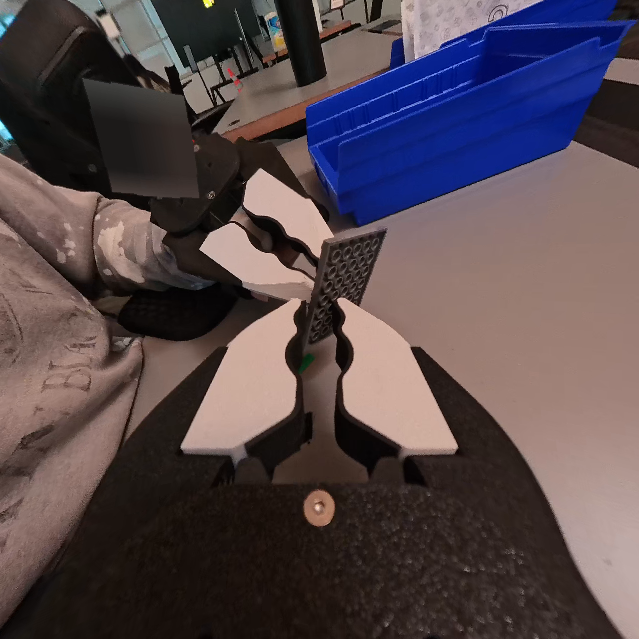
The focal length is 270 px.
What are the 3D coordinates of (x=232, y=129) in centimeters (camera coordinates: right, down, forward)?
(-21.1, -46.1, 65.1)

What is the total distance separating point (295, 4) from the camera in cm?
63.4

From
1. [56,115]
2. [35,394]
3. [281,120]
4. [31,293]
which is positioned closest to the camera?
[56,115]

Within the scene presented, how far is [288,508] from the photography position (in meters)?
0.05

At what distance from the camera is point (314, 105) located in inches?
15.76

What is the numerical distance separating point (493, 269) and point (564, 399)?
0.399ft

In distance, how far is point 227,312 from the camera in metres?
0.31

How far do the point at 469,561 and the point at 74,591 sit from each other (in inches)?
2.50

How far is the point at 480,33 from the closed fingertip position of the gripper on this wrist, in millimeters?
541

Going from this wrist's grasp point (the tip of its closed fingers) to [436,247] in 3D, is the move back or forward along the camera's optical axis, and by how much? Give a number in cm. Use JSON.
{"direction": "forward", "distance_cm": 13.4}

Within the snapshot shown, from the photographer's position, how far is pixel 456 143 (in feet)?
0.93

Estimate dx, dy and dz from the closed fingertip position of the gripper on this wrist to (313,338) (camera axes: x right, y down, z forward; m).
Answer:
(-0.003, 0.019, 0.003)

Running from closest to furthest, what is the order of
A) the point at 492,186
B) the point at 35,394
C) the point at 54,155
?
the point at 35,394
the point at 492,186
the point at 54,155

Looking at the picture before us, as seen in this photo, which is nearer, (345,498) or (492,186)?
(345,498)

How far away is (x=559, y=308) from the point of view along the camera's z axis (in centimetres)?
19.9

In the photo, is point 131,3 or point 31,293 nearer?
point 31,293

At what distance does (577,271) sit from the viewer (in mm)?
213

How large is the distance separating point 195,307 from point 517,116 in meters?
0.40

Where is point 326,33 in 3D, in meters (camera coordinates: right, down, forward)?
(0.055, -2.326, 2.180)

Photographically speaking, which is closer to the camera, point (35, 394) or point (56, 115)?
point (56, 115)

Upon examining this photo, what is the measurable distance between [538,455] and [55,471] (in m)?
0.31

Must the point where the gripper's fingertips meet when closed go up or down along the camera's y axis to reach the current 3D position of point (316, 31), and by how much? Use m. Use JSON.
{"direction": "up", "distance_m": 0.726}

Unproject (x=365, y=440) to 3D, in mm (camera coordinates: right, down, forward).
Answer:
(12, 31, 68)

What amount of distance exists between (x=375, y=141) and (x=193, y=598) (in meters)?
0.32

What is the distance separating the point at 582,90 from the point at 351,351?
394mm

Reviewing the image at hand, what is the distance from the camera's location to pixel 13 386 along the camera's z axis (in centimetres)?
18.4

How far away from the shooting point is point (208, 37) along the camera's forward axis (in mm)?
4065
